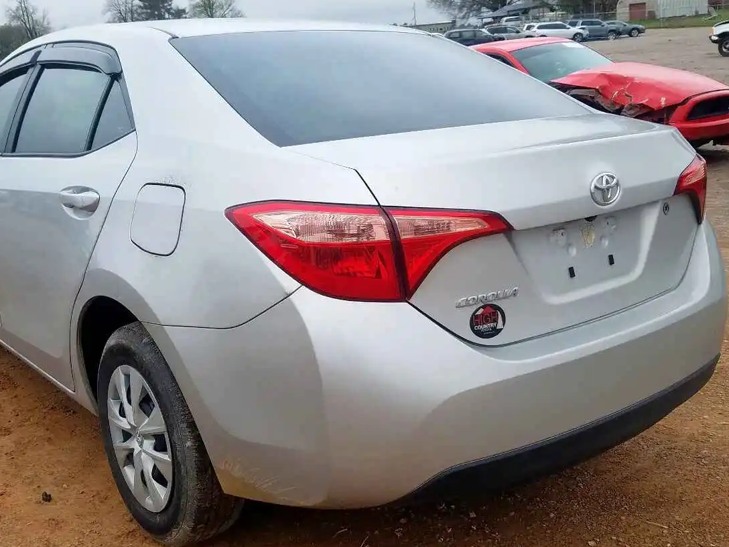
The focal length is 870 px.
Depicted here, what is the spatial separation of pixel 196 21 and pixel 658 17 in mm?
80035

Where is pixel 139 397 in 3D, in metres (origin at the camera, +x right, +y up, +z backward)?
(-0.68, -0.37, -2.60)

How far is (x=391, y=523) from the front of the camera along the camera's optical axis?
112 inches

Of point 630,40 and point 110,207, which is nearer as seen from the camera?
point 110,207

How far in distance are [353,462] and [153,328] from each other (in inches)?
27.6

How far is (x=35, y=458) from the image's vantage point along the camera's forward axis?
3.40 meters

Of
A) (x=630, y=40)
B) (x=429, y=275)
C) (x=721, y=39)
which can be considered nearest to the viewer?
(x=429, y=275)

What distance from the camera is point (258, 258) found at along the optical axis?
6.91 feet

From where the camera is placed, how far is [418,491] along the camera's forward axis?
2114 millimetres

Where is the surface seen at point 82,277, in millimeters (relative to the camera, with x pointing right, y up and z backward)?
(-890, -14, -2713)

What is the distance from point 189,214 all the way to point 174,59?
0.69 meters

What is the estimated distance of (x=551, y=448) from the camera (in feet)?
7.20

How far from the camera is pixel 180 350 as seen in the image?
90.4 inches

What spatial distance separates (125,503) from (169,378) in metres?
0.67

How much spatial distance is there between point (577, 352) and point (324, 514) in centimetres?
115

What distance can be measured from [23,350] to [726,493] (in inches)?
104

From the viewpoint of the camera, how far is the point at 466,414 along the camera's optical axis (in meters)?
2.05

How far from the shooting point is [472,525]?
9.23 ft

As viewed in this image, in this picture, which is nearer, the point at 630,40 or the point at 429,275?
the point at 429,275

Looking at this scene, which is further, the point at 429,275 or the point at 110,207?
the point at 110,207

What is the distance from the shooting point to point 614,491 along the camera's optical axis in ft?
9.78

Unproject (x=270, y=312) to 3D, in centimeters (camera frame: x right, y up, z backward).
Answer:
(-23, -9, -207)

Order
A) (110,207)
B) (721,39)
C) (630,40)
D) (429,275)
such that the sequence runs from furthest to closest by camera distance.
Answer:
(630,40), (721,39), (110,207), (429,275)
